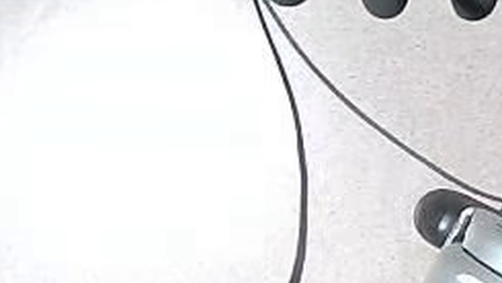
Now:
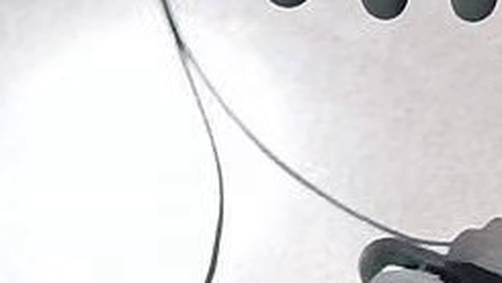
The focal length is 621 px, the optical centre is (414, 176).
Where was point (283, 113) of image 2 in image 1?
[349, 63]
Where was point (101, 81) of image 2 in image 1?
[173, 19]
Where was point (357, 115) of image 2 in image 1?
[421, 70]
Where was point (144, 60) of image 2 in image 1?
[217, 1]
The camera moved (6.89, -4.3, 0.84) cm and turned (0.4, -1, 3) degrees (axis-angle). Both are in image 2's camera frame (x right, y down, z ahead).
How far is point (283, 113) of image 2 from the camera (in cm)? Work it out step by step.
In image 1: (349, 63)
Lens distortion: small
With the camera's turn undone = (349, 63) rotated by (-0.4, 1, -3) degrees = (354, 71)
Disparity in x = 354 - 283 = 71 px
Pixels from centre = 354 - 414 = -60 px
Depth = (focal length * move right - pixels from centre * move ahead) / disparity = (621 * 6.89 - (-60) * 0.84) / 71 = (4278.69 - (-50.4)) / 71 = 4329.09 / 71 = 61.0 cm
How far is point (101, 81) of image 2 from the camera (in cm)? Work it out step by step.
In image 1: (173, 19)
Lens distortion: small
With the camera's turn undone = (173, 19) rotated by (-0.4, 1, -3) degrees = (178, 37)
Disparity in x = 178 - 101 = 77 px
Pixels from centre = 178 - 414 = -236 px
Depth = (focal length * move right - pixels from centre * move ahead) / disparity = (621 * 6.89 - (-236) * 0.84) / 77 = (4278.69 - (-198.24)) / 77 = 4476.93 / 77 = 58.1 cm
